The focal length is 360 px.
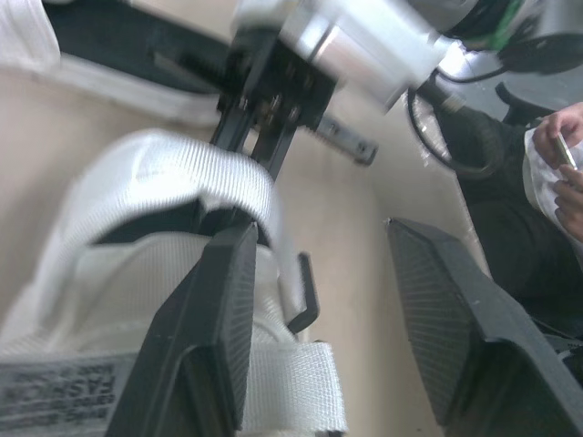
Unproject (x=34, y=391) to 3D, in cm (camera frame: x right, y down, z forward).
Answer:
(-5.2, 3.5, 7.1)

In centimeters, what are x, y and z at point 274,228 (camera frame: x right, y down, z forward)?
(-0.7, 0.4, 12.7)

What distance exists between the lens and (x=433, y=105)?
0.463ft

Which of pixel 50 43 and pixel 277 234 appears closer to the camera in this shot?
pixel 277 234

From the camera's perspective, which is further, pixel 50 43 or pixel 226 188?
pixel 50 43

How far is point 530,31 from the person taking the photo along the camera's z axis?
0.24 meters

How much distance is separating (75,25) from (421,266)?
0.24 meters

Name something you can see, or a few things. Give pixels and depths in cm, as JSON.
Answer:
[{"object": "strap", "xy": [172, 174], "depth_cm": 10.7}]

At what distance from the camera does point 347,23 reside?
0.356 feet

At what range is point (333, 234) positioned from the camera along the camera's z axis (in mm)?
233

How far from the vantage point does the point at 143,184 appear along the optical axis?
4.05 inches

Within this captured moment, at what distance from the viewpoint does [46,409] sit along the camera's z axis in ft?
0.23

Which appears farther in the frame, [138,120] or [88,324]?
[138,120]

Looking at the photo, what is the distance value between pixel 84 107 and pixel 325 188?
0.17m

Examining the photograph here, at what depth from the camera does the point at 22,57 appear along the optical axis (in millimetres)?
208

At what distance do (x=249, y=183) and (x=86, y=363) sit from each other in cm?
6.7

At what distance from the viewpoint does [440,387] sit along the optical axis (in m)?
0.07

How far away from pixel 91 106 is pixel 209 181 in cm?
17.2
